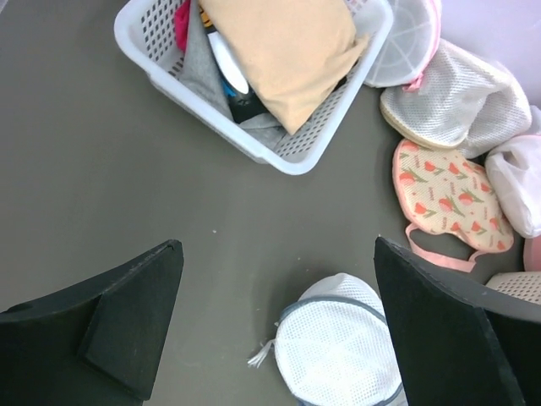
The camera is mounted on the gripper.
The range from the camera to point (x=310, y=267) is 49 cm.
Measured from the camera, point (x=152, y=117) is 43 cm away.
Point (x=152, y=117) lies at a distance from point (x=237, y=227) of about 18 cm.
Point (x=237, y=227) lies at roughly 45 cm from the camera.
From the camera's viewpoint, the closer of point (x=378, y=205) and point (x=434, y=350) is point (x=434, y=350).
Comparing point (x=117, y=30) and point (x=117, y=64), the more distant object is point (x=117, y=64).
